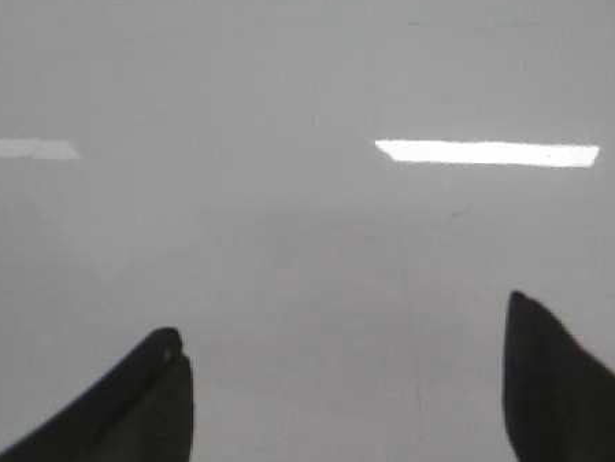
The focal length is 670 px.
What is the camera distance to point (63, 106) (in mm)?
380

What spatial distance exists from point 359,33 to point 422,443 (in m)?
0.21

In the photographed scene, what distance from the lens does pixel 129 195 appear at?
0.38m

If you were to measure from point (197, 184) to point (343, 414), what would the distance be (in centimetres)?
14.4

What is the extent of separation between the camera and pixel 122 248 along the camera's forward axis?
378 mm

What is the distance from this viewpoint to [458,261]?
0.35 meters

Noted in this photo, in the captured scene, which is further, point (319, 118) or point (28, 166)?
point (28, 166)

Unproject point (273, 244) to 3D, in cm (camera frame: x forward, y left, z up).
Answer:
(36.3, 1.8, -0.7)

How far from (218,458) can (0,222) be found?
0.18 metres

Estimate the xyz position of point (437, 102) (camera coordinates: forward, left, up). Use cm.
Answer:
(34.4, -6.7, 6.7)

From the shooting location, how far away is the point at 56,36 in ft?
1.24

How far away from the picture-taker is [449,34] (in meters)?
0.34

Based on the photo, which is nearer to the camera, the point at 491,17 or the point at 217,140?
the point at 491,17

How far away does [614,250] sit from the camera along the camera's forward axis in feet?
1.09

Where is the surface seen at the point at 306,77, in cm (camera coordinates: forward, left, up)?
(35.5, 0.1, 8.2)

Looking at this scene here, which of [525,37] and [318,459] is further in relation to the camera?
[318,459]

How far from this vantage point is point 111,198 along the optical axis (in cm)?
37.7

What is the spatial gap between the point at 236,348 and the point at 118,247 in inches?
3.37

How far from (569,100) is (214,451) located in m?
0.26

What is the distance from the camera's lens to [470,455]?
35.0 cm

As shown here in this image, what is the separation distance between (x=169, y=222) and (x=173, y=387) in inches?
10.75
